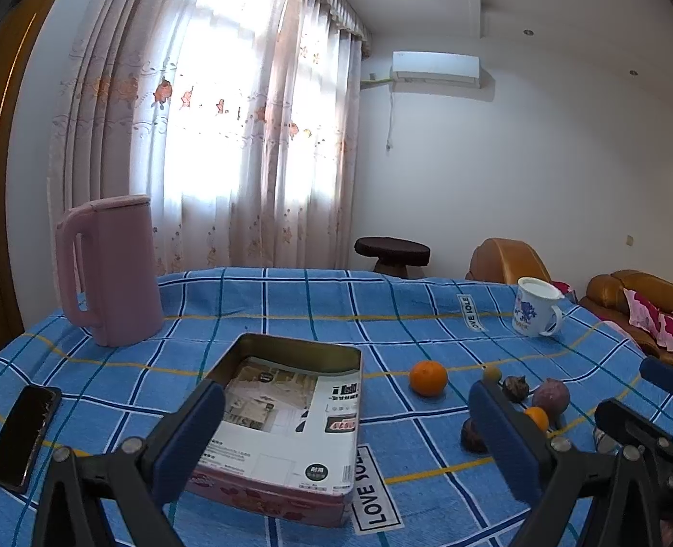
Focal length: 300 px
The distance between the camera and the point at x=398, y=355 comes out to 39.8 cm.
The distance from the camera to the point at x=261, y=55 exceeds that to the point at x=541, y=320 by 73.5 cm.
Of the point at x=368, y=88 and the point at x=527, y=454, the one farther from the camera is the point at x=368, y=88.
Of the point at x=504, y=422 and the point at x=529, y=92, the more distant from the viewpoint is the point at x=529, y=92.
